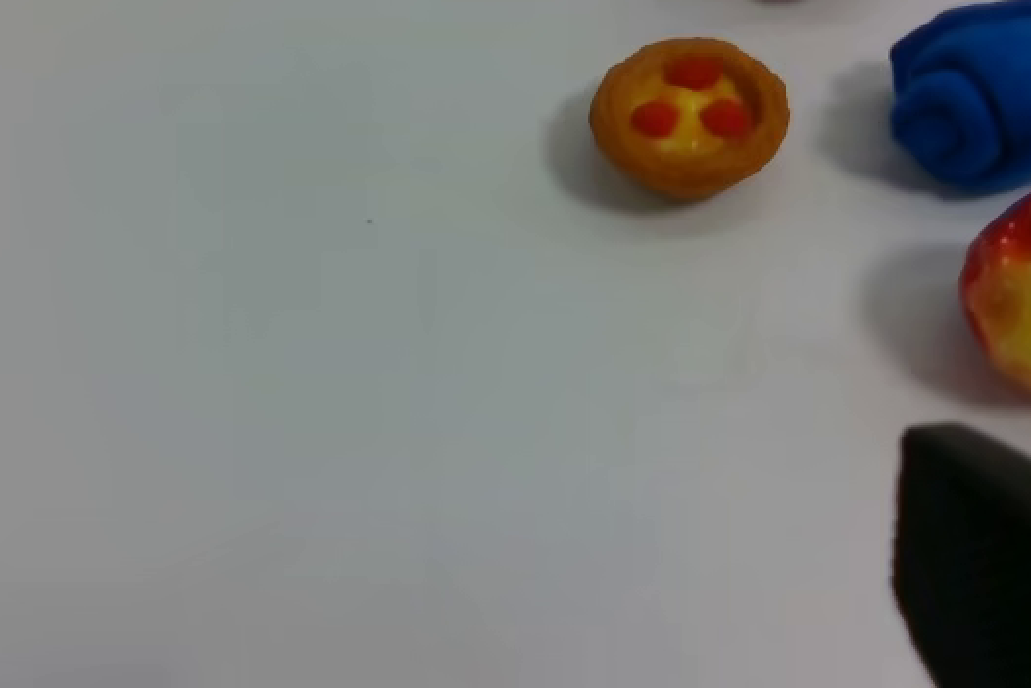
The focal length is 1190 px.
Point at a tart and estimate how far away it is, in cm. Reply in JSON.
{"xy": [688, 116], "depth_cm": 45.5}
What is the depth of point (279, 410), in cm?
42.6
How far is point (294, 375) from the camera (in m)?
0.43
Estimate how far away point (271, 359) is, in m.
0.44
